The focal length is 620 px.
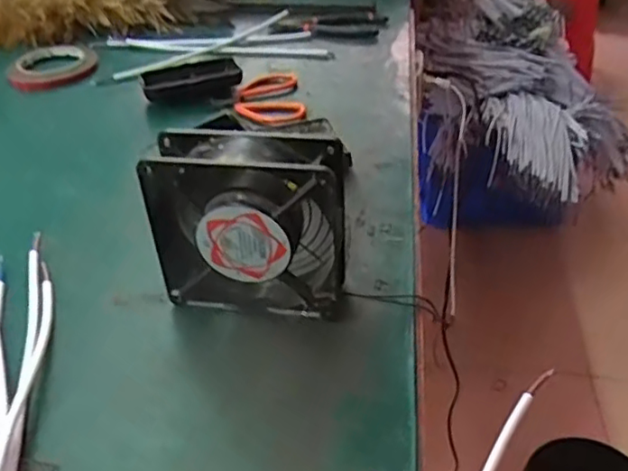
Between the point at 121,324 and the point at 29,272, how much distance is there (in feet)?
0.32

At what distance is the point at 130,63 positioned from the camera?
80.0 centimetres

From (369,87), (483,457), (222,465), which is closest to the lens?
(222,465)

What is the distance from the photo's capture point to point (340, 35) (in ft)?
2.72

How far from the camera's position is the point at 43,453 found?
13.85 inches

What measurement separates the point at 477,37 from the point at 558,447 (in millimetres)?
829

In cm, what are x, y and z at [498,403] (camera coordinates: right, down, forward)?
(36.3, 33.1, 122.6)

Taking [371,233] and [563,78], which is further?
[563,78]

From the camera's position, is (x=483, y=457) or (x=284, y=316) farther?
(x=483, y=457)

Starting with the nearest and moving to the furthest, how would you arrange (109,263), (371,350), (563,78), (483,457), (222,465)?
(222,465) → (371,350) → (109,263) → (483,457) → (563,78)

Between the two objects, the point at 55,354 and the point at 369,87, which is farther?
the point at 369,87

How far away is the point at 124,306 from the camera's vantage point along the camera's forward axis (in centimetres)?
44.3

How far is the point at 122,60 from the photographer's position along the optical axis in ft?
2.64

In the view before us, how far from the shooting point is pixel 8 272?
0.47m

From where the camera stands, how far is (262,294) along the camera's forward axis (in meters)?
0.44

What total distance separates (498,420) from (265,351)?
94.9 centimetres

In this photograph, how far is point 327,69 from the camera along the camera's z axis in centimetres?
75.6

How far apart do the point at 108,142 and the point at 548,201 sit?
975mm

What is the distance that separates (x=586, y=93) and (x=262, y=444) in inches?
51.95

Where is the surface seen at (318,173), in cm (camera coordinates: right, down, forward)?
(0.3, -3.5, 35.5)

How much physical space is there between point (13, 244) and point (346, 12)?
0.57 m

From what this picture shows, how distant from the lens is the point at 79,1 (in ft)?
2.93

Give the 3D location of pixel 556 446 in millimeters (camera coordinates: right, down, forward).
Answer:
(393, 341, 1010)
